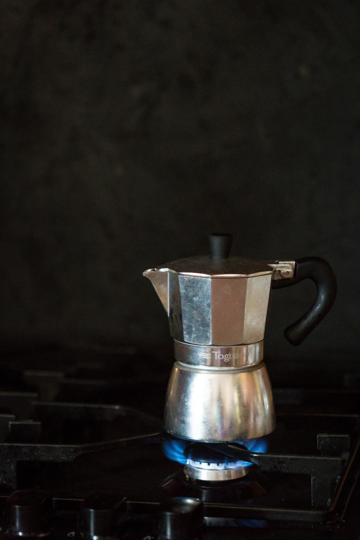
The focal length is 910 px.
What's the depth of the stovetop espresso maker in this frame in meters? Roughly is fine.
Its depth is about 0.73 meters.
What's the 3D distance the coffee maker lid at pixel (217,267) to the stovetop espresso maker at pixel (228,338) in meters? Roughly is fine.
About 0.06 meters.
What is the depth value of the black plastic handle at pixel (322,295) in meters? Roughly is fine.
It's about 0.76 meters away.
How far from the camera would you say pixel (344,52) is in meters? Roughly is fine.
It's about 0.97 meters away.
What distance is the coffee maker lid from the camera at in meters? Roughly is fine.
Close to 0.73 meters.
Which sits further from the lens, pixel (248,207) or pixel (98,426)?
Pixel (248,207) is the more distant one.
